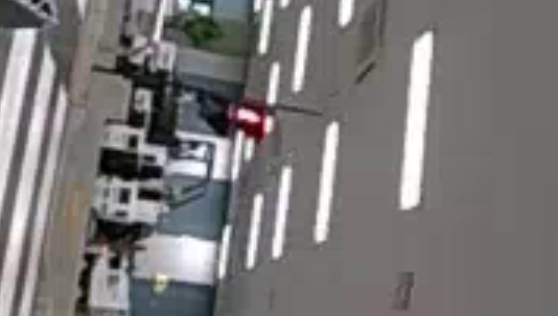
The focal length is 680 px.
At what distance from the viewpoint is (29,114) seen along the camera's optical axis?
482.9 cm

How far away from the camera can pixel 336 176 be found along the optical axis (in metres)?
6.413

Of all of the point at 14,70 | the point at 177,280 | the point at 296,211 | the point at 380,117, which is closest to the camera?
the point at 14,70

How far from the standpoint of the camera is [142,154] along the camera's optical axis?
368.01 inches

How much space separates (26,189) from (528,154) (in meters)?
3.572

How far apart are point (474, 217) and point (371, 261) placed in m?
1.643

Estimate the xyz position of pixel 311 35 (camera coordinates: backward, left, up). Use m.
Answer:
(-8.543, -0.412, 1.504)

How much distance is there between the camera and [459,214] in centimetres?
372.9

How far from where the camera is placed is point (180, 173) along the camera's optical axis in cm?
1259.1

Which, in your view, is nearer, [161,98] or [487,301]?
[487,301]

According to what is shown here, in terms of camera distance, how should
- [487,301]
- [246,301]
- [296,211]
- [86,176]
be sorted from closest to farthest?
[487,301] < [86,176] < [296,211] < [246,301]

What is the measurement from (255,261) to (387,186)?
5549 millimetres

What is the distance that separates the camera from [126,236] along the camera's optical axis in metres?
9.515

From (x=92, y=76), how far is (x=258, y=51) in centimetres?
627.7

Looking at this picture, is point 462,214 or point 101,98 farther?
point 101,98

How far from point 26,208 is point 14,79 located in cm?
120.3

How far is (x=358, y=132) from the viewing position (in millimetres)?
5928

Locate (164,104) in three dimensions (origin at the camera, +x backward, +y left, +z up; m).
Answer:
(-9.436, 1.560, 0.717)

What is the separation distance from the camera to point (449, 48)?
4269 millimetres

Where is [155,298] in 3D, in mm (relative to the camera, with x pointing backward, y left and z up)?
(-12590, 2307, -2646)

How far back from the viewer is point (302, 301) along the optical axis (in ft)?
22.779

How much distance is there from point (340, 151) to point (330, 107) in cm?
78.3

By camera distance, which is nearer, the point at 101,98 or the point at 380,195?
the point at 380,195
